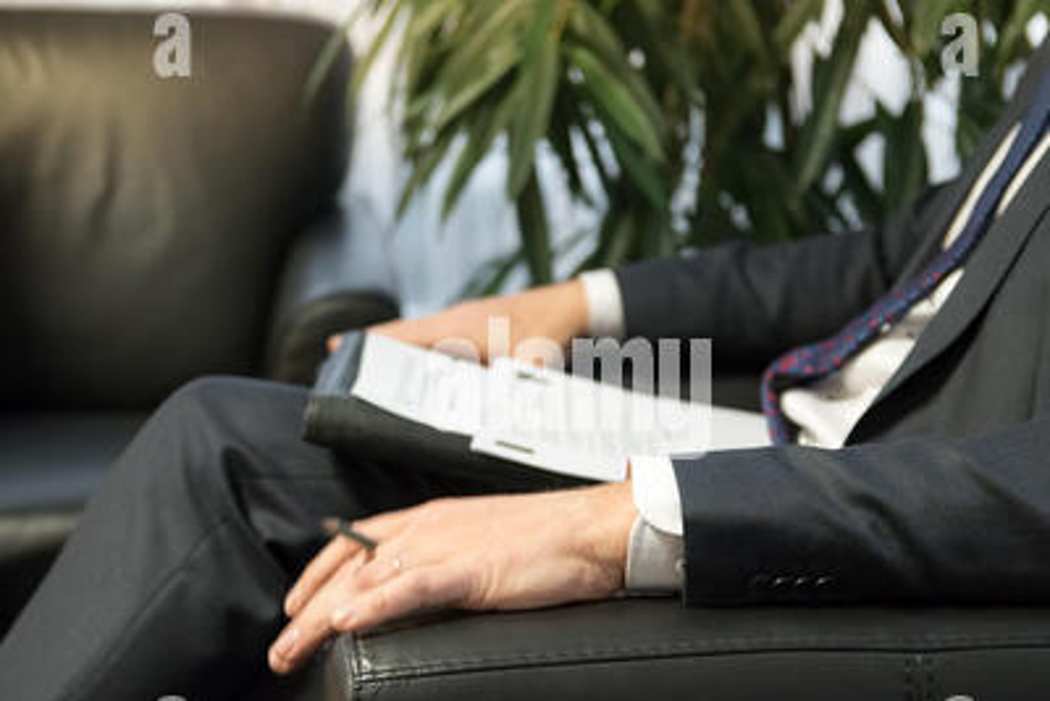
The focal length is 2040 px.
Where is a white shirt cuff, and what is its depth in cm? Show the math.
Location: (654, 529)
Endpoints: (654, 458), (657, 592)
Span in pixels = sqrt((657 - 654)^2 + (592 - 458)^2) = 134 px
Real span ≈ 7.0 cm
Depth = focal length * real span / span in pixels = 2040 * 7.0 / 134 = 106.6 cm
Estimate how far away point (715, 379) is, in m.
1.491
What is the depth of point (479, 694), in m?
0.993
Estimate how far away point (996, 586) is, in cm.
103.8
